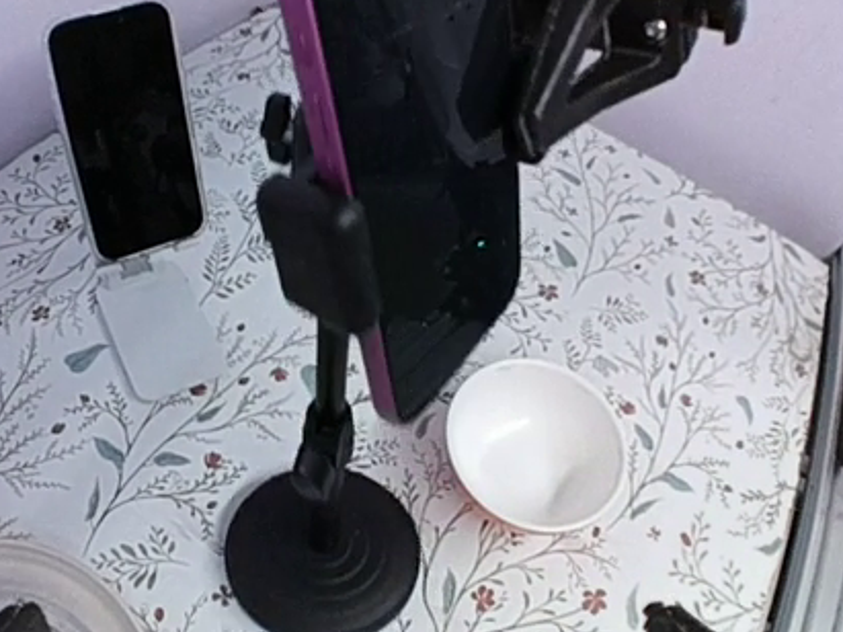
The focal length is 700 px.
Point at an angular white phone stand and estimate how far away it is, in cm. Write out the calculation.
Position in the image: (163, 335)
Endpoints: (111, 344), (197, 305)
Size in the image = √((197 − 111)² + (344 − 305)²) = 94 px
Actual size ≈ 6.7 cm
Depth = focal length × actual size ÷ size in the image = 700 × 6.7 ÷ 94 = 49.9 cm
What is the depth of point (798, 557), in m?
0.418
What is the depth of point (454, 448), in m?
0.396
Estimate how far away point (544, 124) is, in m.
0.169
